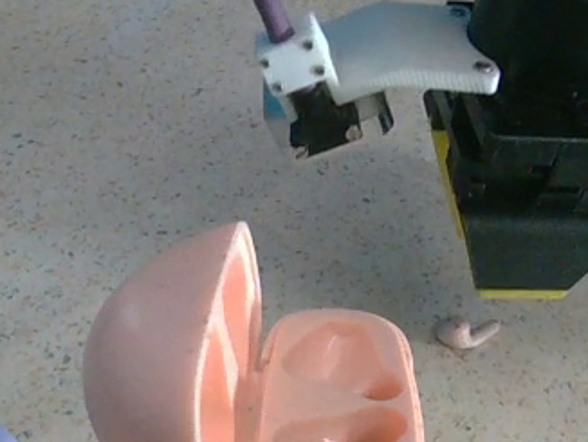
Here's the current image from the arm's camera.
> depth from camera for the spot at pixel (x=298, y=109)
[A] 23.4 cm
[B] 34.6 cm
A
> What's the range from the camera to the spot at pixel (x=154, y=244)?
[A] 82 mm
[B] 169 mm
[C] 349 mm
C
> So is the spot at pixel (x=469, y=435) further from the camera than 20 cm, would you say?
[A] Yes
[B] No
A
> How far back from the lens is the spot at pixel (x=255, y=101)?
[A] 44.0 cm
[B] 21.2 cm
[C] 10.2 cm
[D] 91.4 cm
A
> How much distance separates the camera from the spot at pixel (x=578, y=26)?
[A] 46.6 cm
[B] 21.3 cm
B
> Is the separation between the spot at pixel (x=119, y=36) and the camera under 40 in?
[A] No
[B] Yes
B
